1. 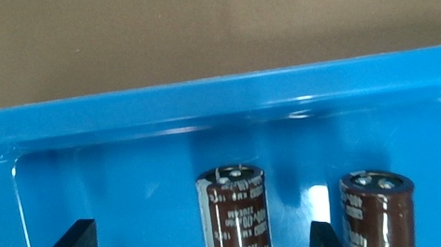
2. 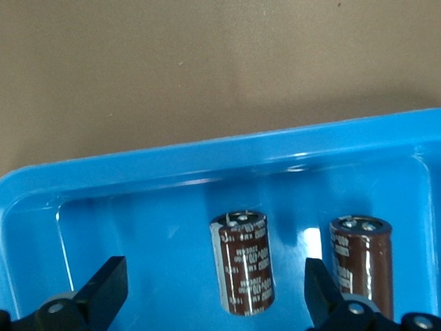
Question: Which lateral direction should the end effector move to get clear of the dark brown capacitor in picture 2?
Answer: Left

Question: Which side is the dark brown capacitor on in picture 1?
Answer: Right

